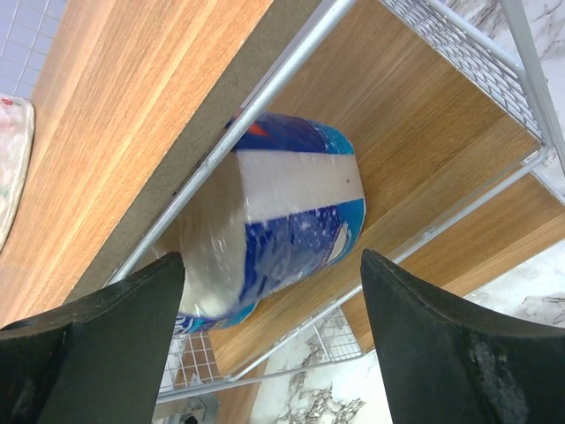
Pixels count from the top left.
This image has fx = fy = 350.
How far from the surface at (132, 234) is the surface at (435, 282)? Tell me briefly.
40.1 centimetres

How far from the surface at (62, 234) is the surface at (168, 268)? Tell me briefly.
4.0 centimetres

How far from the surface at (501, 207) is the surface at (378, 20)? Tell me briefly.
26.0 centimetres

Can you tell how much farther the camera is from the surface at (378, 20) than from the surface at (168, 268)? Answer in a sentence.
The gap is 11.3 centimetres.

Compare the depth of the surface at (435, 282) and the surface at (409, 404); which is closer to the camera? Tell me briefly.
The surface at (409, 404), by the look of it.

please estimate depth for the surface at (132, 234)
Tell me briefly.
Somewhere near 9.7 centimetres.

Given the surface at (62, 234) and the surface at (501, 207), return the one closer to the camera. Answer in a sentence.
The surface at (62, 234) is nearer.

